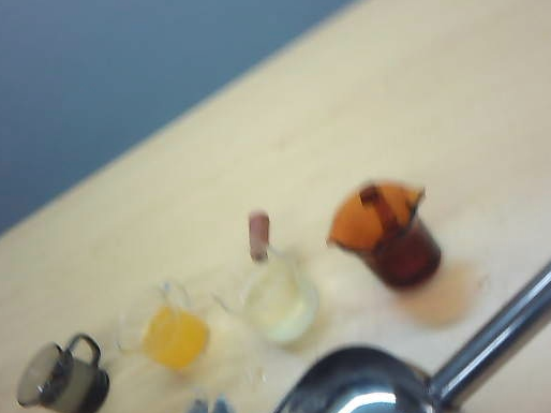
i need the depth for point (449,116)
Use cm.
approx. 42.7 centimetres
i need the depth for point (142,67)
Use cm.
approx. 169.9 centimetres
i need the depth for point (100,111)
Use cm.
approx. 180.8 centimetres
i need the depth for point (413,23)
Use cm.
approx. 54.1 centimetres
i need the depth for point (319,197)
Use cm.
approx. 45.9 centimetres
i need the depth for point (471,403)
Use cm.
approx. 28.3 centimetres
